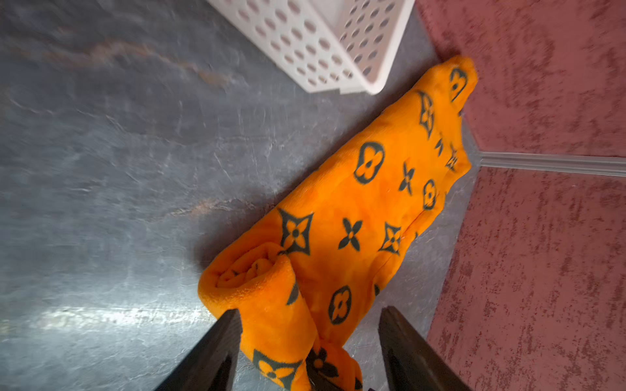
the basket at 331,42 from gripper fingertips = 0.158 meters
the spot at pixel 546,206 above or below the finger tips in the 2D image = above
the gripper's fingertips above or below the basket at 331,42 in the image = below
